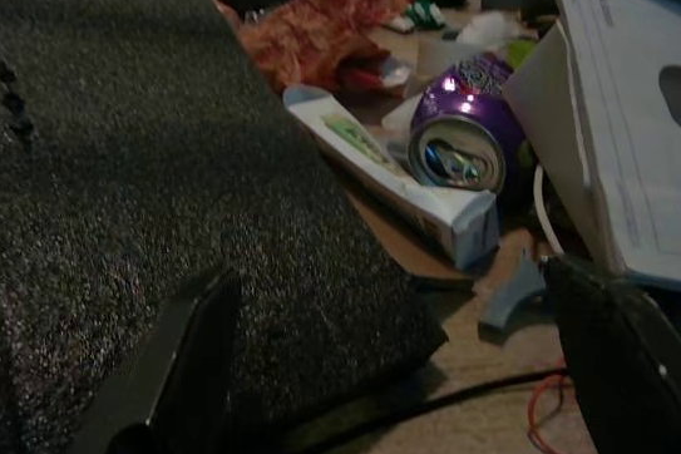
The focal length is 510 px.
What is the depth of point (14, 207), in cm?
14.3
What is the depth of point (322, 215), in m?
0.191
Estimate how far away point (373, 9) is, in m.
0.340
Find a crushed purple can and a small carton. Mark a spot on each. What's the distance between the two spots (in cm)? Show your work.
Crushed purple can: at (465, 134), depth ≈ 23.8 cm
Small carton: at (396, 177), depth ≈ 22.7 cm
Offset across the image ≈ 3.9 cm
Depth offset = 23.8 − 22.7 = 1.1 cm
Distance = √(offset across the image² + depth offset²) = √(3.9² + 1.1²) = 4.1 cm
